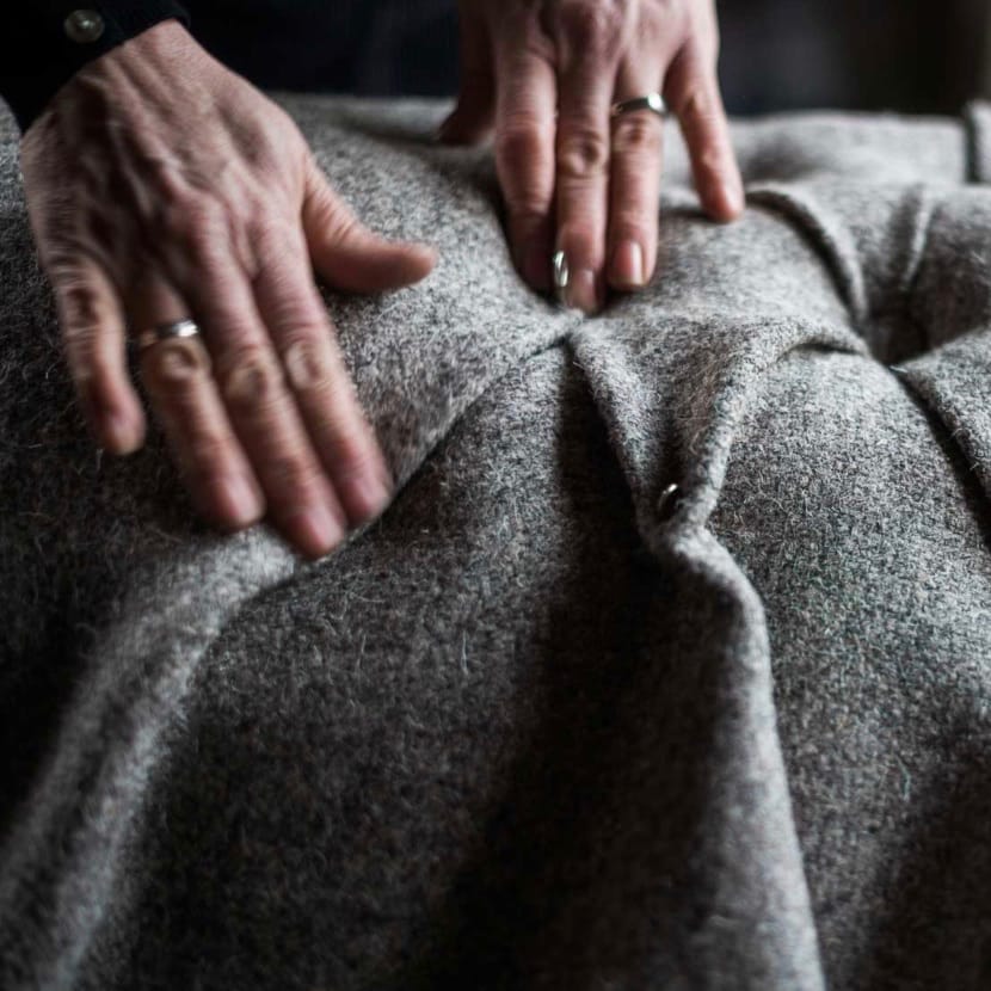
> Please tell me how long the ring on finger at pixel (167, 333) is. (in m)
0.020
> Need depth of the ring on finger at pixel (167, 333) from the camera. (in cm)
50.7
